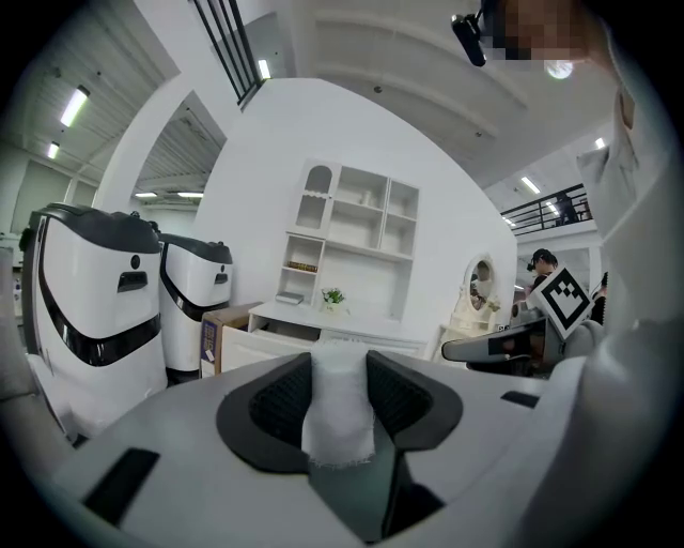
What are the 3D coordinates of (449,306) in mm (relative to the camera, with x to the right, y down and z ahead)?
(1137, 331, 1476)

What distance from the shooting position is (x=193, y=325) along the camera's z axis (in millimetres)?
727

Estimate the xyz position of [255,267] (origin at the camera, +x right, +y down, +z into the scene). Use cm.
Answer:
(-74.3, -6.9, 133.8)

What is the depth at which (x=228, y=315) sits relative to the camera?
2.585 ft

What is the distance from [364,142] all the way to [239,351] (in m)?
2.03

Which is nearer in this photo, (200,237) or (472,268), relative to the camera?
(200,237)

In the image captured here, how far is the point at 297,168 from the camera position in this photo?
4.520 ft

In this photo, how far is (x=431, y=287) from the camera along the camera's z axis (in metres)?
1.45

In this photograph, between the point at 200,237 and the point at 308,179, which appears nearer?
the point at 308,179

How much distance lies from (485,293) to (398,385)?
220.6cm

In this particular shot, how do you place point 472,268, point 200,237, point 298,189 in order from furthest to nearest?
1. point 472,268
2. point 200,237
3. point 298,189

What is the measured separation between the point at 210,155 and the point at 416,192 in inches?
125.25

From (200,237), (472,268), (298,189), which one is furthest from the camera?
(472,268)

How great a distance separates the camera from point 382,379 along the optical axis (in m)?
0.09

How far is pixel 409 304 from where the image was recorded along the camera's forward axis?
1421 millimetres

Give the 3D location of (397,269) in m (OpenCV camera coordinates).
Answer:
(0.522, -0.052, 1.426)

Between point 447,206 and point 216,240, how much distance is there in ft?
7.87

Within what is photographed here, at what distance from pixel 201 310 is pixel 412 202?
1.79 meters

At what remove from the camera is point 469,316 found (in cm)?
143.3

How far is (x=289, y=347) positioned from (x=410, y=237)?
3.924 feet

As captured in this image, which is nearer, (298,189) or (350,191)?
(298,189)

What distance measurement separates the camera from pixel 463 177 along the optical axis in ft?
5.09

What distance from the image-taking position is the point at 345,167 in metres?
1.18
